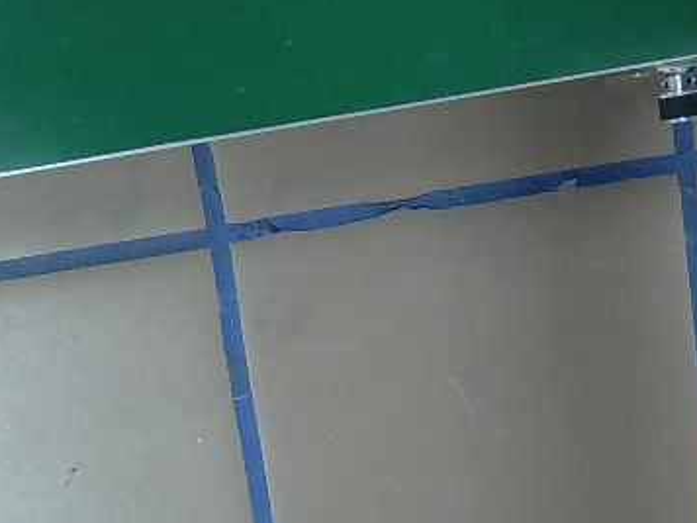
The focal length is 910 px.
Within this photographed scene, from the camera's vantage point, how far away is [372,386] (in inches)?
18.85

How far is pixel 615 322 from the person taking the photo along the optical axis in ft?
1.596

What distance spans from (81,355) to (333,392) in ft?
0.435

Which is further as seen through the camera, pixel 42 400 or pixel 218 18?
pixel 42 400

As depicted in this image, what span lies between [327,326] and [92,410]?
5.13 inches

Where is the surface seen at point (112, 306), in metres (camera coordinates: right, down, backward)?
(-0.121, 0.023, -0.460)

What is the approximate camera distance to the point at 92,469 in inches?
18.53

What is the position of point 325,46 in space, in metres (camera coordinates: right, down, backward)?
(-0.009, -0.090, -0.382)

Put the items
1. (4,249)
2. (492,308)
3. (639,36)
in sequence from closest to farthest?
(639,36), (4,249), (492,308)

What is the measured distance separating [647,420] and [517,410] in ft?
0.221

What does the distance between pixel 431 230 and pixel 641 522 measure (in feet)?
0.630

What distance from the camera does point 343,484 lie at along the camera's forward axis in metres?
0.485

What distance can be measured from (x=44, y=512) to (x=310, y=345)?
16.7 cm

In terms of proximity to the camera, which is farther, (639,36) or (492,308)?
(492,308)

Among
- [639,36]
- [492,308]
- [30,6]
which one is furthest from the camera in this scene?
[492,308]

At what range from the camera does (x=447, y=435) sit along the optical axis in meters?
0.486

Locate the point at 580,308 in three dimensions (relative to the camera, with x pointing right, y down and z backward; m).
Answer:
(0.118, 0.024, -0.484)

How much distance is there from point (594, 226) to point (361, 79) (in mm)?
162

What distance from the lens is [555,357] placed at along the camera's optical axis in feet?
1.594

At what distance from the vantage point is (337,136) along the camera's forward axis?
459 mm

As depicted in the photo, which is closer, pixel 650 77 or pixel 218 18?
pixel 218 18

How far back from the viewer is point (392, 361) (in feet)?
1.568

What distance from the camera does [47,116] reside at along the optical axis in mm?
374
